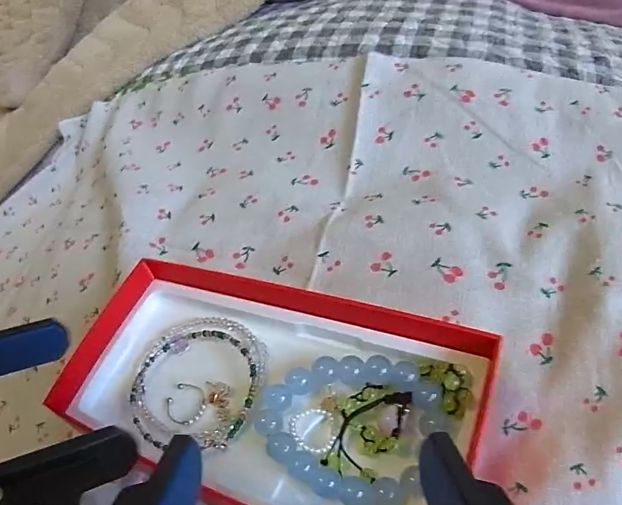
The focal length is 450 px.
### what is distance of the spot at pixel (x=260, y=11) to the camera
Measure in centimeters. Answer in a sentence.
By my estimate, the spot at pixel (x=260, y=11) is 54.6 cm from the camera.

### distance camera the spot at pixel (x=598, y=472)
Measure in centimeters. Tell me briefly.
The depth of the spot at pixel (x=598, y=472) is 14.8 cm.

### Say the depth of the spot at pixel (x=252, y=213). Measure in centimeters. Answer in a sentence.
The spot at pixel (x=252, y=213) has a depth from the camera of 30.1 cm.

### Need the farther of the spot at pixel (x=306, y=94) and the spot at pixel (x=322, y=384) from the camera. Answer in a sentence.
Of the pair the spot at pixel (x=306, y=94) and the spot at pixel (x=322, y=384), the one farther out is the spot at pixel (x=306, y=94).

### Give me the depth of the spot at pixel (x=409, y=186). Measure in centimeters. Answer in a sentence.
In camera coordinates, the spot at pixel (x=409, y=186) has a depth of 28.9 cm.

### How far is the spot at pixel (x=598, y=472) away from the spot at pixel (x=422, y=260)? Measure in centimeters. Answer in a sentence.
The 3D distance between the spot at pixel (x=598, y=472) and the spot at pixel (x=422, y=260) comes to 14.4 cm.

